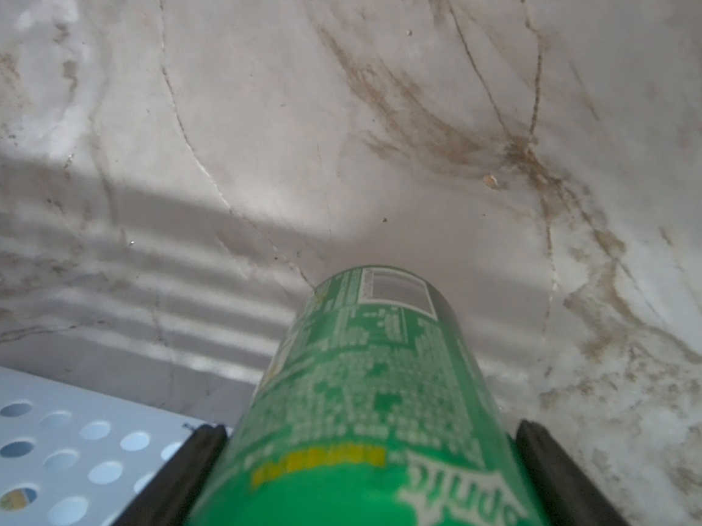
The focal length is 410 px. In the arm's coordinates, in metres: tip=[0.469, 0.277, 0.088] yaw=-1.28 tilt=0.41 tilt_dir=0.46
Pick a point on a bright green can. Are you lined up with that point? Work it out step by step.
Bright green can: at (317, 471)
Spot straight below the gripper: (387, 341)
Offset right in the picture ≈ -0.005 m
Offset up in the picture ≈ 0.019 m (measured in the arm's xy plane; from this camera angle, the point appears below the landing spot)
Picture right, in the arm's axes = (cos(yaw), sin(yaw)) = (cos(-1.28), sin(-1.28)) = (0.287, -0.958)
Picture up, in the arm's axes = (-sin(yaw), cos(yaw)) = (0.958, 0.287)
Move = offset right × picture right + offset up × picture up = -0.005 × (0.287, -0.958) + 0.019 × (0.958, 0.287) = (0.017, 0.010) m
Goal = tip + move = (0.469, 0.277) + (0.017, 0.010) = (0.486, 0.287) m
Length of the move = √(0.017² + 0.010²) = 0.01972 m
Lined up (within 0.02 m)? 0.01972 < 0.02, so yes
